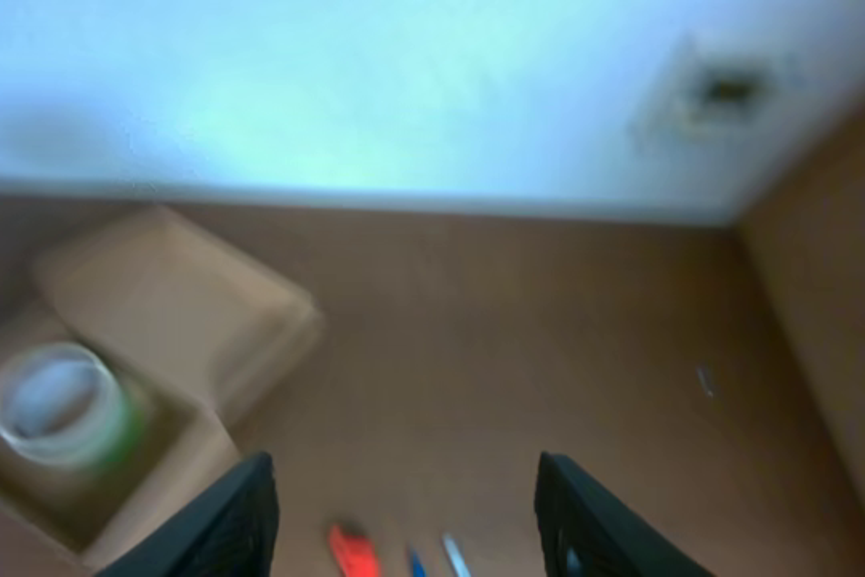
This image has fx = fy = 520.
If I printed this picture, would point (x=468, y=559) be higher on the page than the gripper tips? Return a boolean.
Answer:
False
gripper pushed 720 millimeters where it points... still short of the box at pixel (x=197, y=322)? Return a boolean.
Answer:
False
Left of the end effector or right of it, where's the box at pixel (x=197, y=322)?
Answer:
Left
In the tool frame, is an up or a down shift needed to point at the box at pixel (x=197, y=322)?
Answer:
Down
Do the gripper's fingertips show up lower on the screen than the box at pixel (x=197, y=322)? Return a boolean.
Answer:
True
